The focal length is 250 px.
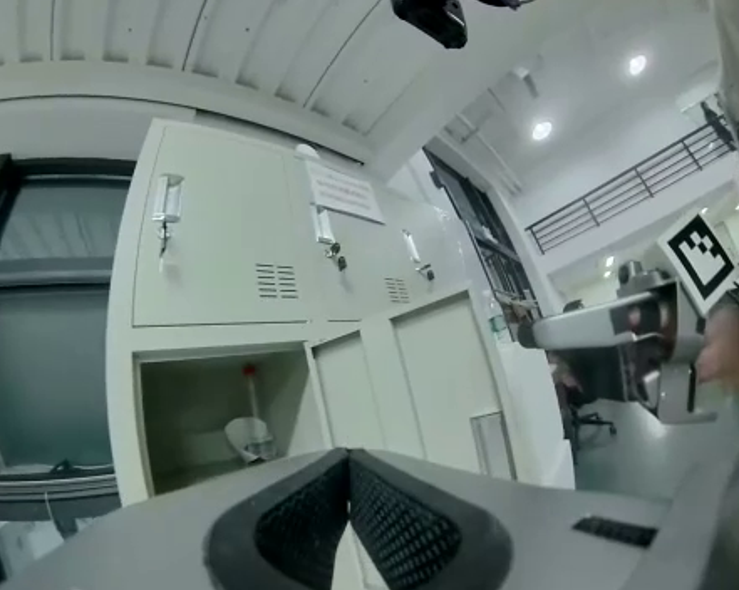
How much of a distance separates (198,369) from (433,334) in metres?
0.572

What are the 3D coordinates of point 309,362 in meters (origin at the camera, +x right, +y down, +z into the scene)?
(-0.093, 0.106, 0.377)

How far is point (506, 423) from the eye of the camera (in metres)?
0.244

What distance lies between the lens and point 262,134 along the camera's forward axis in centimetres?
124.3

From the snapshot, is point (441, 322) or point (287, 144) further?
point (287, 144)

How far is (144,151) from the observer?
32.8 cm

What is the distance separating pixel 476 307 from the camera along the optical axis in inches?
11.12

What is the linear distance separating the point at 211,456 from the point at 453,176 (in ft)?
18.870

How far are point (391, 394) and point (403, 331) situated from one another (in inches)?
3.33

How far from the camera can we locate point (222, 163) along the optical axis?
1.396 ft

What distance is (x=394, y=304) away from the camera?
1.859ft

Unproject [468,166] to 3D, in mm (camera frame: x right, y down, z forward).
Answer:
(2042, -2647, 4942)

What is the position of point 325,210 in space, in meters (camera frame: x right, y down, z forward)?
(-0.094, -0.190, 0.554)

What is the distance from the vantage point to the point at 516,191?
20.164 feet

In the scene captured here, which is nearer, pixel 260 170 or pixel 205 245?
pixel 205 245

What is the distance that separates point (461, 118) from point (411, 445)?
535.5cm

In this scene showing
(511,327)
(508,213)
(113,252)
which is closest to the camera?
(113,252)

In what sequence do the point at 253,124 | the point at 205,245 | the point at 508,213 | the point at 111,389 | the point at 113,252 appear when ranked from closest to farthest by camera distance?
the point at 111,389 < the point at 205,245 < the point at 113,252 < the point at 253,124 < the point at 508,213

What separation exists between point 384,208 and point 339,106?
125.4cm

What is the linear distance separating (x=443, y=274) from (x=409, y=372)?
1.751 ft

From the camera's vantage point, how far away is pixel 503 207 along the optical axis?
5.595 m

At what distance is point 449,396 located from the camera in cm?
28.1

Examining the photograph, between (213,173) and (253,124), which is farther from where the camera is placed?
(253,124)
